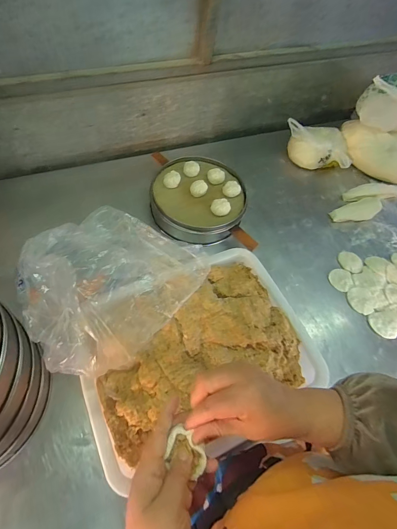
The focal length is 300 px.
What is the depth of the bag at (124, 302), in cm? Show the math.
Edge pixels: (17, 270), (209, 270)
True span ≈ 30.3 cm
Span in pixels = 209 − 17 = 192 px
Distance from the camera = focal length × true span / span in pixels = 300 × 30.3 / 192 = 47.3 cm
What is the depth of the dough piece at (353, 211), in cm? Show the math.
Edge pixels: (331, 219), (382, 204)
True span ≈ 14.5 cm
Span in pixels = √((382 − 331)² + (219 − 204)²) = 53 px
Distance from the camera = focal length × true span / span in pixels = 300 × 14.5 / 53 = 82.1 cm
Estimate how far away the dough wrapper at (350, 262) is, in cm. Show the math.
Edge pixels: (338, 262), (363, 262)
True span ≈ 6.1 cm
Span in pixels = 363 − 338 = 25 px
Distance from the camera = focal length × true span / span in pixels = 300 × 6.1 / 25 = 73.2 cm
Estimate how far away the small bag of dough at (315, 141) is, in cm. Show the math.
Edge pixels: (287, 146), (347, 146)
True span ≈ 18.1 cm
Span in pixels = 347 − 287 = 60 px
Distance from the camera = focal length × true span / span in pixels = 300 × 18.1 / 60 = 90.5 cm
